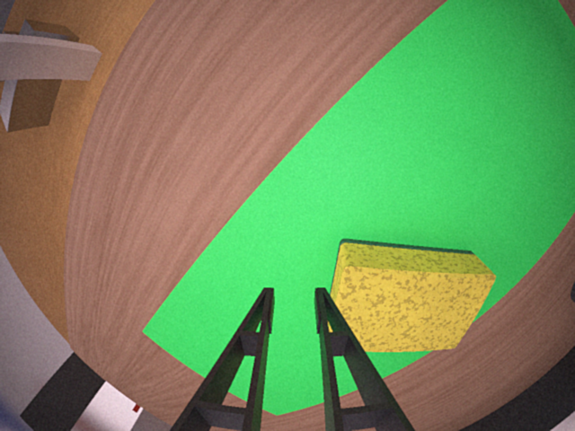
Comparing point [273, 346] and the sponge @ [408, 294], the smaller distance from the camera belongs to the sponge @ [408, 294].
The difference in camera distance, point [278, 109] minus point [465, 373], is -6.5 cm.
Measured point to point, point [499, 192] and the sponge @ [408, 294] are 11.0 cm apart.
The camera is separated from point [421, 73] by 11.3 cm.
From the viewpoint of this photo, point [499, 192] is 12.8 cm away.
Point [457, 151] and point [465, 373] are 29.4 cm apart.
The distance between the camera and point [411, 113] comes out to 12.4 cm.
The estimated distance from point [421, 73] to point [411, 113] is 2.9 cm.
